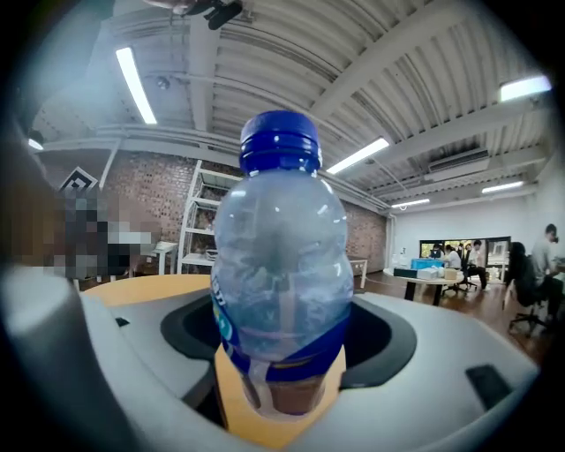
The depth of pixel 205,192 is 2.15 meters.
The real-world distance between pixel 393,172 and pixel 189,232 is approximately 4.68 meters.
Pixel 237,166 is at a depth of 2.42 meters.
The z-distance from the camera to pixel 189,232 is 1.94 meters.
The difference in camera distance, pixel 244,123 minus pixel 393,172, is -0.77 meters.
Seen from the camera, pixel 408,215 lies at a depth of 3.70 meters.
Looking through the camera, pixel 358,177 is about 2.99 meters away.
